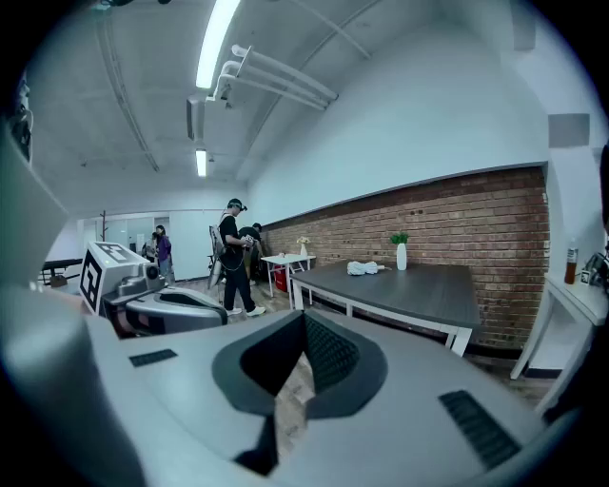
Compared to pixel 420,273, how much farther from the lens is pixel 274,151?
2.05 m
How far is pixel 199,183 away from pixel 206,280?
3.01 m
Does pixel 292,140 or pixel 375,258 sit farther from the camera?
Pixel 292,140
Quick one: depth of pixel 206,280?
3.71 m
